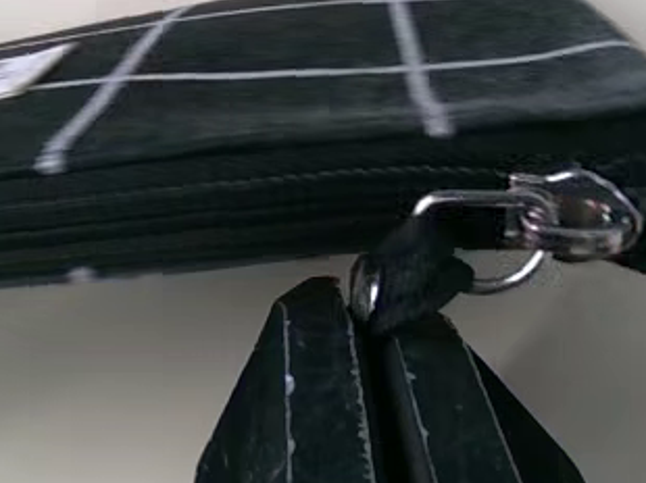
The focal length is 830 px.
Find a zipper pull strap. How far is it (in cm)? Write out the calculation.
Position in the image: (572, 215)
Edges: (353, 280), (621, 192)
Apparent size = √((621 − 353)² + (280 − 192)²) = 282 px
Real size ≈ 2.8 cm
Distance from the camera = focal length × real size / apparent size = 830 × 2.8 / 282 = 8.2 cm
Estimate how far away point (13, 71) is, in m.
0.134
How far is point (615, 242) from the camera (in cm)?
8.1
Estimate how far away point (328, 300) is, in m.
0.080
